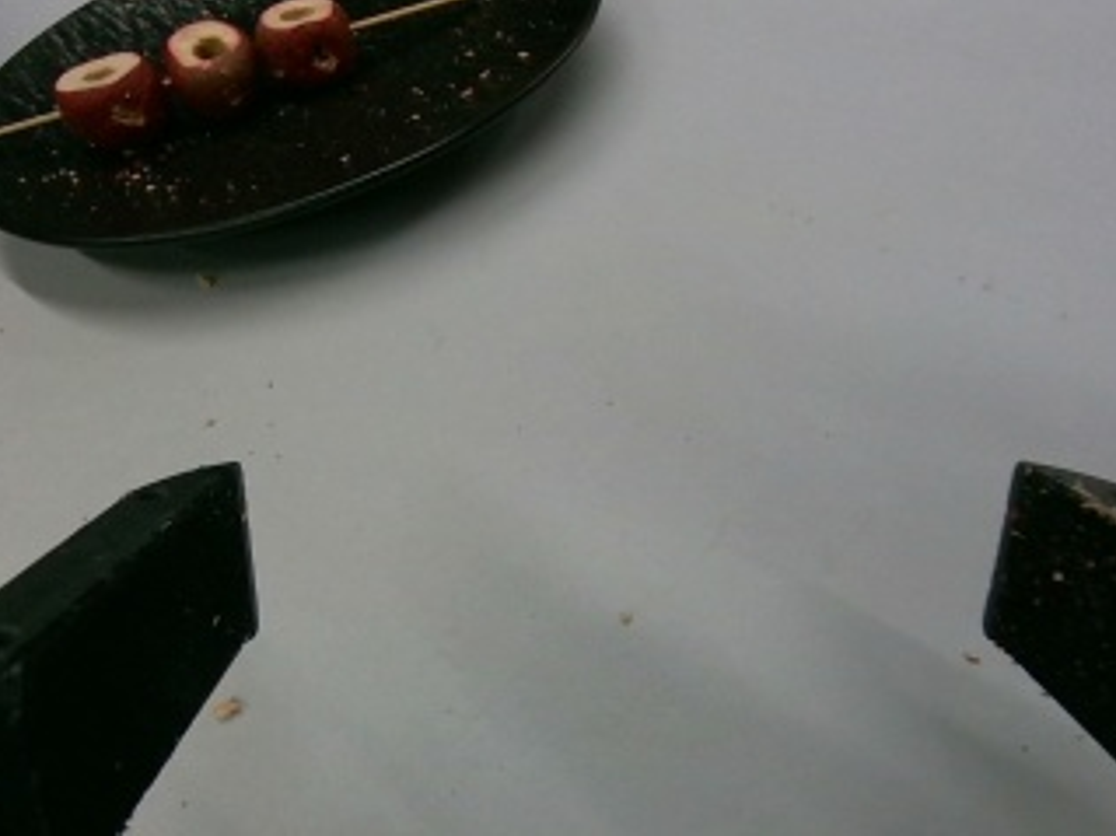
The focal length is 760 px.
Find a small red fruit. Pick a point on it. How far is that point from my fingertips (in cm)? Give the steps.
Where the fingertips would meet: pixel (608, 460), depth ≈ 11.2 cm
Small red fruit: pixel (306, 33), depth ≈ 22.5 cm
Forward = object depth − fingertip depth = 22.5 − 11.2 = 11.3 cm
Right of the fingertips ≈ -8.1 cm
Down from the fingertips ≈ -12.0 cm
Total distance = √(forward² + right² + down²) = √(11.3² + (-8.1)² + (-12.0)²) = 18.4 cm
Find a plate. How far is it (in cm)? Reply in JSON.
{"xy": [453, 61], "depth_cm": 23.2}
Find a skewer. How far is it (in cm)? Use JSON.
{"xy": [26, 127], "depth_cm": 22.2}
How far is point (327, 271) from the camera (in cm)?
19.9
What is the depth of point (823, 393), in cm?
14.9
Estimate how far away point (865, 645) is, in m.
0.12
